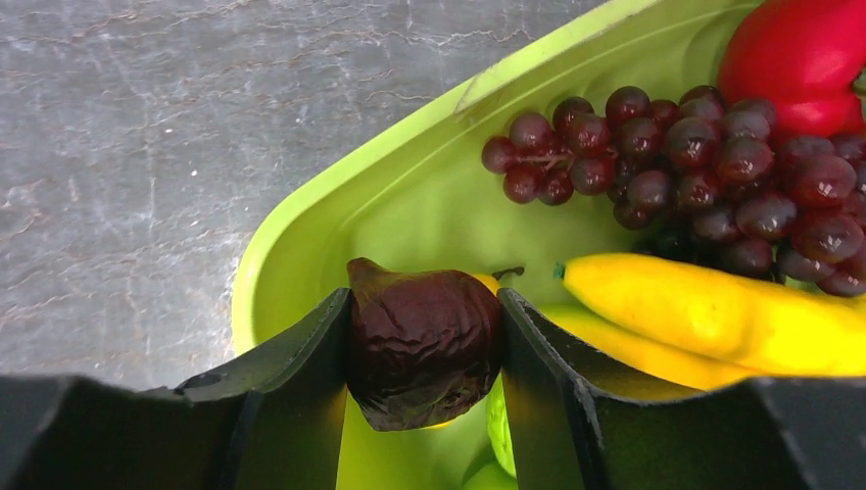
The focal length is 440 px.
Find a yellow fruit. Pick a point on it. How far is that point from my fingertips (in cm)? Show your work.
Where the fingertips would meet: at (427, 297), depth ≈ 14.9 cm
Yellow fruit: at (762, 326), depth ≈ 16.8 cm
Ahead = object depth − fingertip depth = 16.8 − 14.9 = 1.9 cm
Right of the fingertips ≈ 12.9 cm
Down from the fingertips ≈ 1.3 cm
Total distance = √(ahead² + right² + down²) = √(1.9² + 12.9² + 1.3²) = 13.1 cm
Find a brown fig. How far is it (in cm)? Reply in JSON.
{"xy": [428, 332], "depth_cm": 12.0}
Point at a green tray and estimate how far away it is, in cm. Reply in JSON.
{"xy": [406, 206], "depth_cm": 24.4}
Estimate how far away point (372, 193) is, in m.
0.21
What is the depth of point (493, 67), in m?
0.17
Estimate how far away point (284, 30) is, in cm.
23.7
